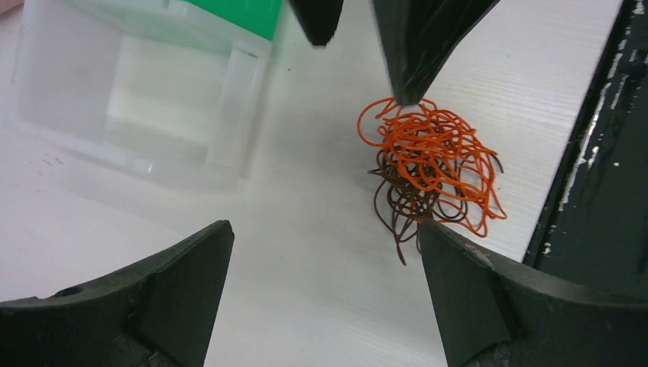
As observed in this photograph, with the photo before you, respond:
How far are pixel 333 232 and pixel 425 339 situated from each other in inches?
4.48

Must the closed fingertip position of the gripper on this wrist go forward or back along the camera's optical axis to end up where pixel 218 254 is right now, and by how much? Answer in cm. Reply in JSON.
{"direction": "back", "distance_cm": 1.9}

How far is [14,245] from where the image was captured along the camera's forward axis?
360 mm

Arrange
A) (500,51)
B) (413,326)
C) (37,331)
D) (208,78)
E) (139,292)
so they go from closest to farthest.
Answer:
(37,331), (139,292), (500,51), (413,326), (208,78)

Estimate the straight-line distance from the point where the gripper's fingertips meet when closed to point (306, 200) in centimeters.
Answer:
13.6

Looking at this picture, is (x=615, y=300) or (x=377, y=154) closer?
(x=615, y=300)

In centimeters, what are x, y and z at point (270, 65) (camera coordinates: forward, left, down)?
(28.8, 5.1, -10.4)

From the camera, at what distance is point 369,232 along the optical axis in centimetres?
27.3

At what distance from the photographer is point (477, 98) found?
0.826 feet

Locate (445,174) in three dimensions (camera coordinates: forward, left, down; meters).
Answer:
(0.231, -0.081, -0.007)

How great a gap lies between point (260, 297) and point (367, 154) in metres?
0.159

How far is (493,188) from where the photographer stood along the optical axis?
0.822ft

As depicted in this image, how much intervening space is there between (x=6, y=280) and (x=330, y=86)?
415mm

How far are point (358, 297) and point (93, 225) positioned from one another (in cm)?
27.9

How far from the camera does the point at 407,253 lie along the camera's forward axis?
0.874 ft

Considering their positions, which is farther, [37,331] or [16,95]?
[16,95]

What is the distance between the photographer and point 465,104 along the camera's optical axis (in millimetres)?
254

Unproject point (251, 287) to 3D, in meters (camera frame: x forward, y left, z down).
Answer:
(0.298, 0.070, 0.093)

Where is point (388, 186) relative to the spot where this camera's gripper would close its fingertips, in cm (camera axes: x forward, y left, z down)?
(11.8, -5.0, -1.7)

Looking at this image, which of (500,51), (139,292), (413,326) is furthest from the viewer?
(413,326)

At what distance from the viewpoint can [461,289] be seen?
0.337 feet

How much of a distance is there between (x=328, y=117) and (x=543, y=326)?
234 mm

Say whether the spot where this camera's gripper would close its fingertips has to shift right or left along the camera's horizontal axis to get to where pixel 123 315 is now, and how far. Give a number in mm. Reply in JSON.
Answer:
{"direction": "left", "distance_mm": 42}

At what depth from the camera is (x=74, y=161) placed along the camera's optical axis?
33.9 centimetres

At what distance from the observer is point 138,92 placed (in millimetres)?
318

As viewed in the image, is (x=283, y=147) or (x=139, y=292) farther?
(x=283, y=147)

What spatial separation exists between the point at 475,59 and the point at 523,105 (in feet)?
0.164
